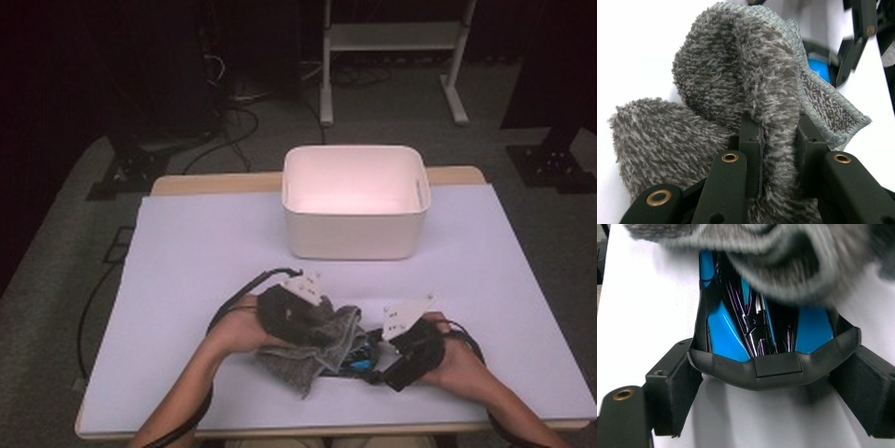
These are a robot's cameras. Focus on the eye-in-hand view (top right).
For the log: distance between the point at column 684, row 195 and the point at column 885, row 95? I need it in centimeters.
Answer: 19.0 cm
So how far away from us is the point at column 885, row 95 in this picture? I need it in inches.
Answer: 7.0 in
